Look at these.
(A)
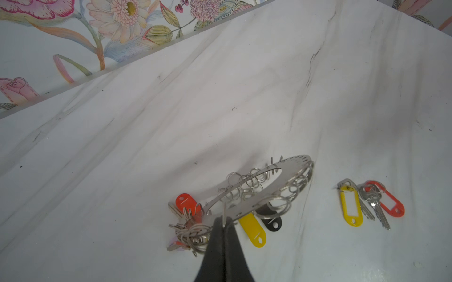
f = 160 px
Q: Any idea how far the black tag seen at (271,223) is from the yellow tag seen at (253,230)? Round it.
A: 1 inch
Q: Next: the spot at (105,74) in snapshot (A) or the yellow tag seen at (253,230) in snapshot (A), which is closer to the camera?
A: the yellow tag seen at (253,230) in snapshot (A)
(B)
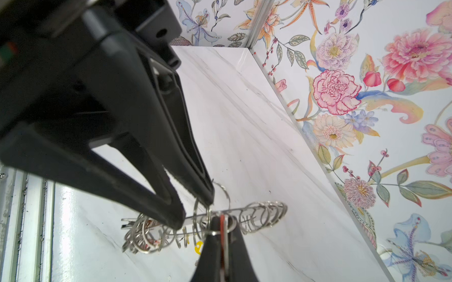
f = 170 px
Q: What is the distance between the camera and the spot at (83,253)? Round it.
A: 12 inches
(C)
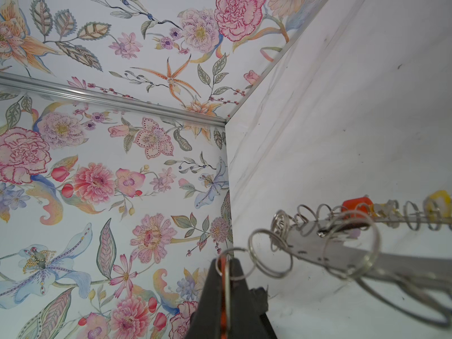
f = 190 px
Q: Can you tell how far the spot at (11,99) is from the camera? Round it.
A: 23 inches
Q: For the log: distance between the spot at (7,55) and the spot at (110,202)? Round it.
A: 19 inches
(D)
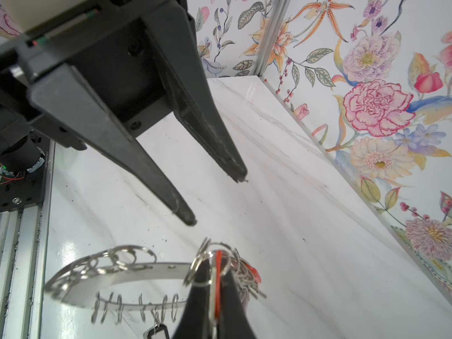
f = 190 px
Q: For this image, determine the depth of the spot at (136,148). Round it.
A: 3 inches
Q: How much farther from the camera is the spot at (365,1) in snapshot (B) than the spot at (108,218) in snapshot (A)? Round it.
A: 9 inches
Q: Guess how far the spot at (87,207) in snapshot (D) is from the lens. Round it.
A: 14 inches
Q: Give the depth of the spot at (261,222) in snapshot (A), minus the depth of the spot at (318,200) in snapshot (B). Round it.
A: -13 inches
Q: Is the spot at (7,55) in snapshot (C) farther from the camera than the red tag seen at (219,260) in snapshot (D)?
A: yep
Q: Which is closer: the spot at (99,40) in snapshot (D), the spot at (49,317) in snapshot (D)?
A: the spot at (99,40) in snapshot (D)
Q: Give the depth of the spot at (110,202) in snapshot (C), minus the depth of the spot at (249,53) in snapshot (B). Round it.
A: -6 inches
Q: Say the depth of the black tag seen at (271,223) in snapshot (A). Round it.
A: 8 inches
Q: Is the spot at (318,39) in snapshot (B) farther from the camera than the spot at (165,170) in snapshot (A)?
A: yep
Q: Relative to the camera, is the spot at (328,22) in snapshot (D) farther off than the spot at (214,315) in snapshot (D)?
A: yep
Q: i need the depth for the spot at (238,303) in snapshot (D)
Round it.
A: 3 inches
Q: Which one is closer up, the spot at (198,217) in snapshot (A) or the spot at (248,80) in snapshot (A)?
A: the spot at (198,217) in snapshot (A)
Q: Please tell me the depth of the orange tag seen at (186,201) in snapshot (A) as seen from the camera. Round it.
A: 9 inches
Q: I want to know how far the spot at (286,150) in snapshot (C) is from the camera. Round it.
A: 20 inches
